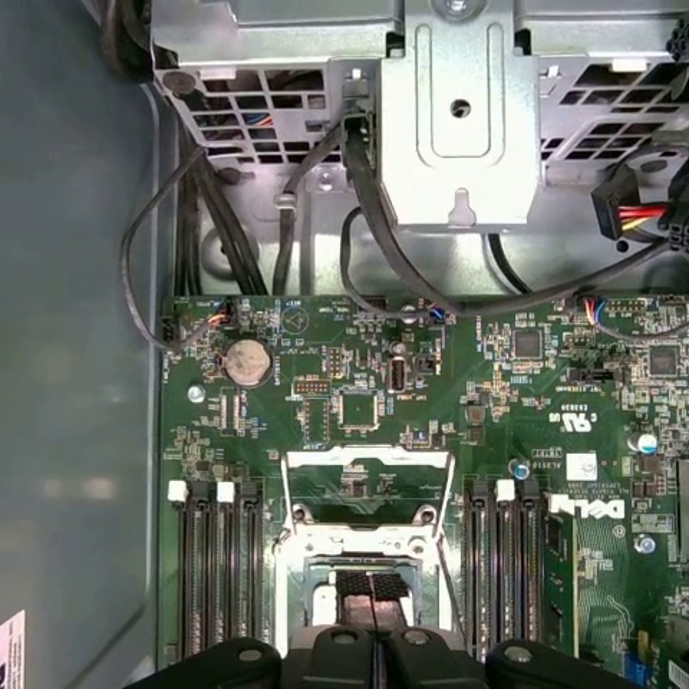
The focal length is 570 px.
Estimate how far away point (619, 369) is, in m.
0.25
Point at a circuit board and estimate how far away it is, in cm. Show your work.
Pixel: (554, 408)
Edges: (467, 640), (475, 319)
Span in pixels = √((475 - 467)² + (640 - 319)²) = 321 px
Physical span ≈ 13.8 cm
Depth = focal length × physical span / span in pixels = 570 × 13.8 / 321 = 24.5 cm
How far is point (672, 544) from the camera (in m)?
0.24
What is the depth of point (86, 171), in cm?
19.0
